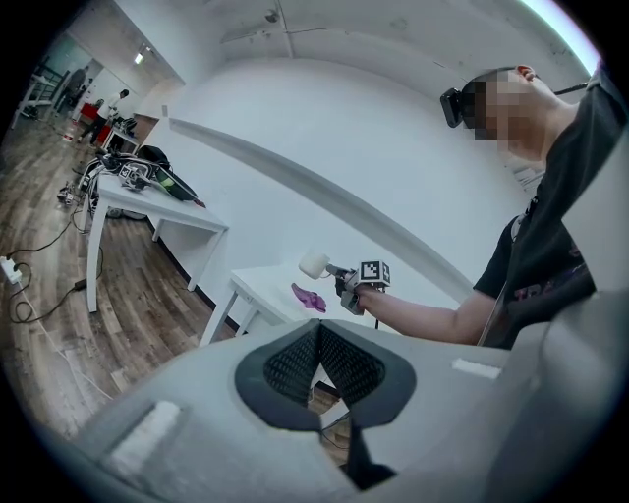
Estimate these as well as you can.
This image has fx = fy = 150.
what depth is the surface at (255, 183) at
Answer: 121.0 centimetres
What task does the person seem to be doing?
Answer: handling a white object over a table
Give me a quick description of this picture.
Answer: Fisheye view past a dark gripper of a person in a dark T-shirt and head-mounted device holding a white object near a purple item on a white table, with another table of equipment on the left.
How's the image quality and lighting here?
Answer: evenly lit, slightly soft, strong fisheye distortion
